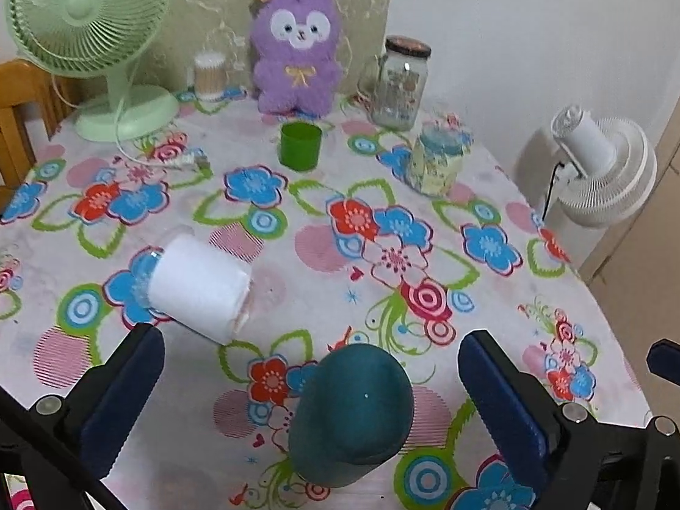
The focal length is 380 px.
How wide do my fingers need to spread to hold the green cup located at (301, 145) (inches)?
2.0 in.

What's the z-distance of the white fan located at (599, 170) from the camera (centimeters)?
63.9 cm.

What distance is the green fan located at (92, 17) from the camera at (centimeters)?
33.2 cm.

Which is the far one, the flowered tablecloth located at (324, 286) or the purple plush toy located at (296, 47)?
The purple plush toy.

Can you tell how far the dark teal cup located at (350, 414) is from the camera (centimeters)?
14.7 cm.

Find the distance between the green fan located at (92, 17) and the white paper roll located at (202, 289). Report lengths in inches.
13.4 in.

